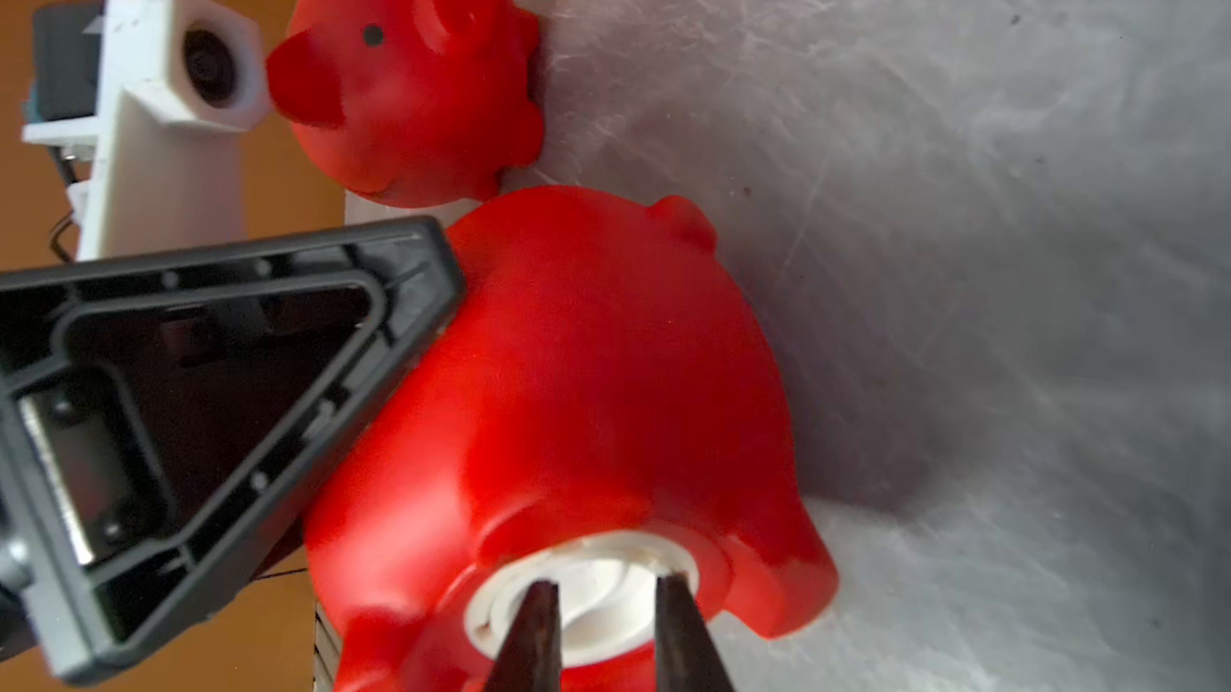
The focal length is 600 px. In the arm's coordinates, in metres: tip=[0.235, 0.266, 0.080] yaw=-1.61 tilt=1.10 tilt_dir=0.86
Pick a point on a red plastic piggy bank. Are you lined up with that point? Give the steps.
Red plastic piggy bank: pixel (574, 451)
Going straight down, the gripper lands at: (737, 579)
Offset right in the image ≈ 0.002 m
Offset up in the image ≈ 0.025 m
Image right, in the arm's axes = (cos(yaw), sin(yaw)) = (cos(-1.61), sin(-1.61)) = (-0.039, -0.999)
Image up, in the arm's axes = (-sin(yaw), cos(yaw)) = (0.999, -0.039)
Move = offset right × image right + offset up × image up = 0.002 × (-0.039, -0.999) + 0.025 × (0.999, -0.039) = (0.025, -0.003) m
Target = tip + move = (0.235, 0.266) + (0.025, -0.003) = (0.260, 0.263) m
Length of the move = √(0.025² + (-0.003)²) = 0.025 m
Lined up (within 0.02 m)? 0.025 ≥ 0.02, so no
